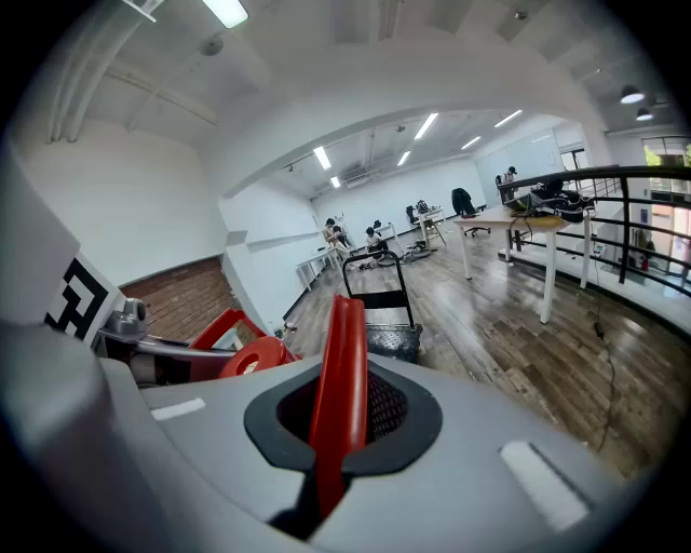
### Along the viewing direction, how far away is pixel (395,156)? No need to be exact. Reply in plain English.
It's 5.5 m away.

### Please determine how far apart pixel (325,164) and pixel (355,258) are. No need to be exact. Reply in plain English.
Estimated: 3.6 m.

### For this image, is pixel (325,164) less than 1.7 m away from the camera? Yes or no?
no

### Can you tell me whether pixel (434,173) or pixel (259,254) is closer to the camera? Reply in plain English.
Pixel (259,254) is closest.

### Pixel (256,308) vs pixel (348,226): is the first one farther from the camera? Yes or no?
no

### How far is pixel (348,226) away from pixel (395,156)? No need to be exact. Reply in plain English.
I get 3.5 m.

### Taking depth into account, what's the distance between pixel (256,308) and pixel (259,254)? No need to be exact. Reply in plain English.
Around 1.0 m, point to point.

